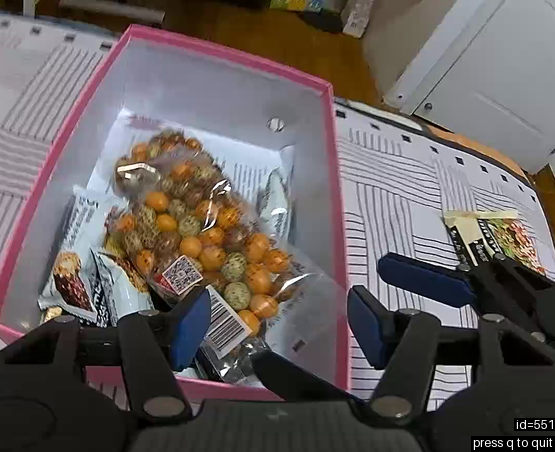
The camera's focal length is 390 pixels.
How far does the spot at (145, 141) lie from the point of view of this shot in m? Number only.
0.380
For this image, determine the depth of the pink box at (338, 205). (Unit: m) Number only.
0.285
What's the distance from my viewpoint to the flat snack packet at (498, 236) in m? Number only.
0.448
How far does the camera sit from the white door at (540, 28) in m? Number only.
1.045
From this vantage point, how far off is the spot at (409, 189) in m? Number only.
0.488
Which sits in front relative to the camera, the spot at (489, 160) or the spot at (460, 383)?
spot at (460, 383)
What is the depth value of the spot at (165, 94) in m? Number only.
0.376
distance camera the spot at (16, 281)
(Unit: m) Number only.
0.189
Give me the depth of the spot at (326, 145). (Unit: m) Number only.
0.334
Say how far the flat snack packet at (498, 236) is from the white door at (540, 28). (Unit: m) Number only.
1.157
